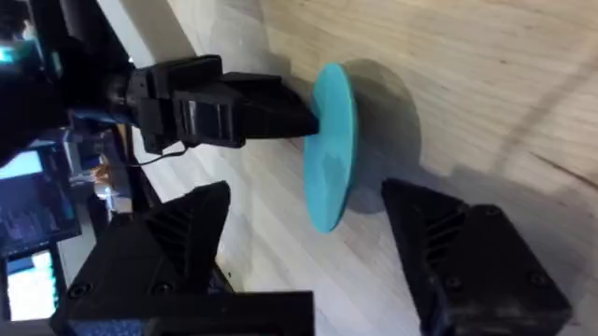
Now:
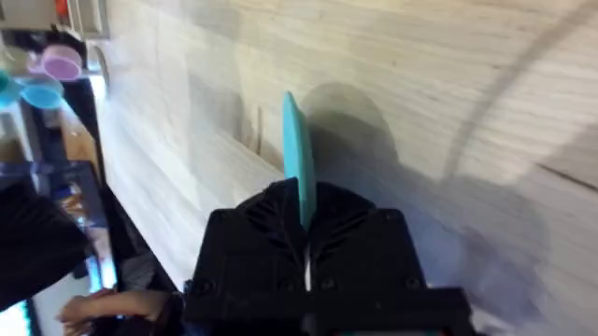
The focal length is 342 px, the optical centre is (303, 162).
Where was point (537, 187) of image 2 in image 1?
[531, 174]
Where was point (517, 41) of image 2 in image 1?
[524, 39]
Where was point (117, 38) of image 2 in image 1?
hidden
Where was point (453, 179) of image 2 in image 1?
[457, 164]
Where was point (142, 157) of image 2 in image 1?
hidden
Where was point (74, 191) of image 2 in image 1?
[101, 162]
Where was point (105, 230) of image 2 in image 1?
[128, 200]
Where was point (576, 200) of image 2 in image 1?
[565, 187]
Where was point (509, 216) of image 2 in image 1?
[504, 200]
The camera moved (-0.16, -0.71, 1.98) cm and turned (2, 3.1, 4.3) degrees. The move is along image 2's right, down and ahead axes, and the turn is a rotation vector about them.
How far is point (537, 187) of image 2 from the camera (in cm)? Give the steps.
In image 1: (531, 174)
Lens distortion: small
Corrected for the turn = (531, 174) rotated by (-2, -3.1, -4.3) degrees = (506, 169)
Shift in x = 506 - 537 = -31 px
Pixels from centre = 506 - 303 = 203 px
Depth = (focal length × move right - pixels from centre × move ahead) / shift = (342 × (-0.16) - 203 × 1.98) / (-31) = (-54.72 - 401.94) / (-31) = -456.66 / (-31) = 14.7 cm
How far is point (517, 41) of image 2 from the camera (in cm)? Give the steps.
In image 1: (524, 39)
Lens distortion: small
Corrected for the turn = (524, 39) rotated by (-2, -3.1, -4.3) degrees = (487, 41)
Shift in x = 487 - 517 = -30 px
Pixels from centre = 487 - 303 = 184 px
Depth = (focal length × move right - pixels from centre × move ahead) / shift = (342 × (-0.16) - 184 × 1.98) / (-30) = (-54.72 - 364.32) / (-30) = -419.04 / (-30) = 14.0 cm
